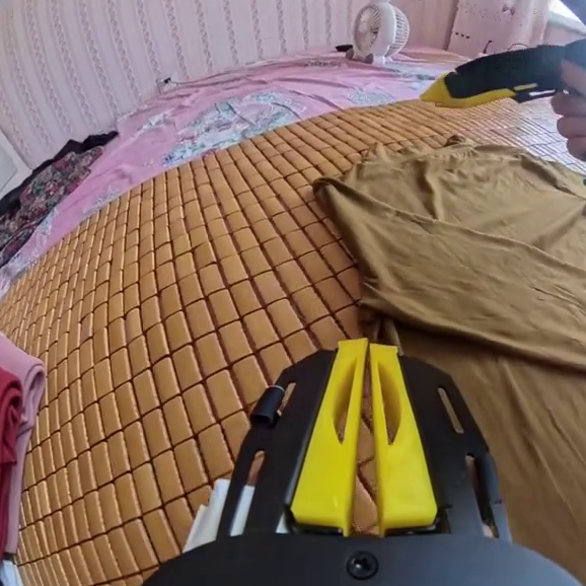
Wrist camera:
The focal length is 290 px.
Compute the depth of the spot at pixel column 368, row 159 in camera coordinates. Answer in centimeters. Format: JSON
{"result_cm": 39.8}
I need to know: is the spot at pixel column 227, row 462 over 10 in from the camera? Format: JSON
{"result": false}
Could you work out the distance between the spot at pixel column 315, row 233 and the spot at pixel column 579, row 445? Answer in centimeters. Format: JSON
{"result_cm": 34.2}
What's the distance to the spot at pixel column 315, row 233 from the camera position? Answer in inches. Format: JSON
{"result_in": 13.0}
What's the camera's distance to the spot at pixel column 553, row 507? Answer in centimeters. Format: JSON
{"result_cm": 10.5}
